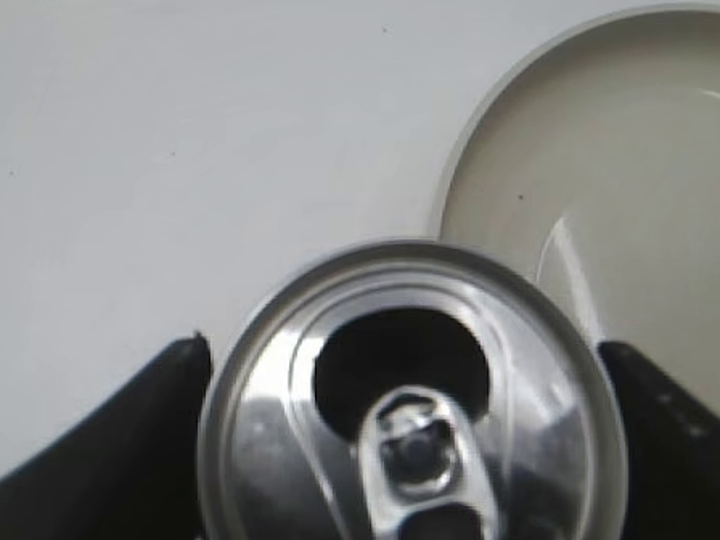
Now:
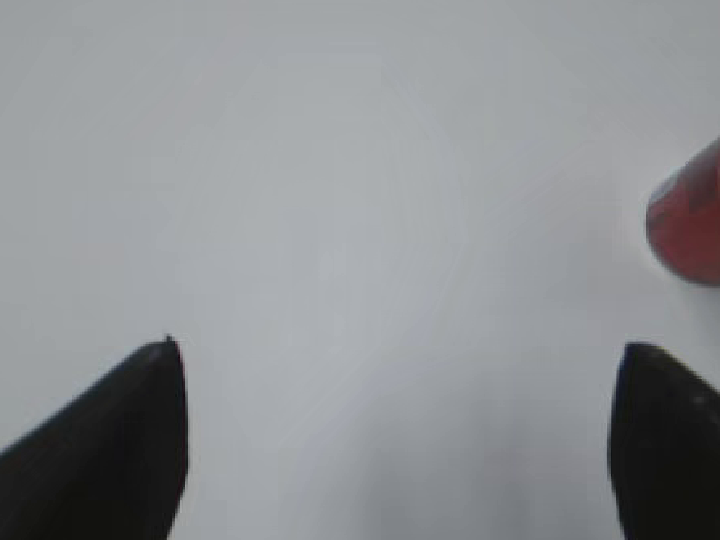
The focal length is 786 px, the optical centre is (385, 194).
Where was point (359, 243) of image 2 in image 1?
out of view
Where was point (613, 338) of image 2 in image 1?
out of view
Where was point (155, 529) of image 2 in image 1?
on the gripper
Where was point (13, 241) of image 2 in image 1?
out of view
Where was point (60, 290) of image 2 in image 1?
out of view
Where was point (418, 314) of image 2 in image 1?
out of view
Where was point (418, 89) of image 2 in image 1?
out of view
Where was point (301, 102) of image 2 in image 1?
out of view
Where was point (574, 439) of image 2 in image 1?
out of view
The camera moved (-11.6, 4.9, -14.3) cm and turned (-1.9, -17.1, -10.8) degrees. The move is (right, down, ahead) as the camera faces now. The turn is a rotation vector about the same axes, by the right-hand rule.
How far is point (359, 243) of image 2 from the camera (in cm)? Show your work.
Same point in image 1: out of view, so can't triangulate
Estimated depth ≈ 37.1 cm
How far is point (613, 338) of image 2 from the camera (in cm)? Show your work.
Same point in image 1: out of view, so can't triangulate
Estimated depth ≈ 35.3 cm
